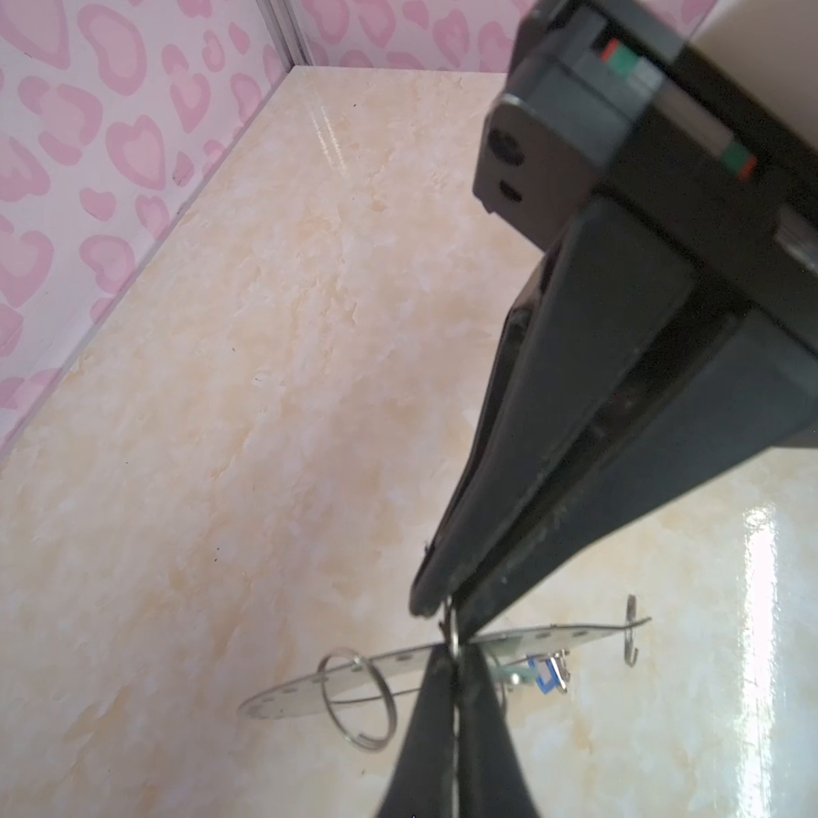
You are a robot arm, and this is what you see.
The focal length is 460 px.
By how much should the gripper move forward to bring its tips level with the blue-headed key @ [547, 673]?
around 0.125 m
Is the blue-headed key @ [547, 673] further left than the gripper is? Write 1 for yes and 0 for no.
0
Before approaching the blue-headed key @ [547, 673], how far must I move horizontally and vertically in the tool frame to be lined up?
0.058 m to the right; 0.183 m down
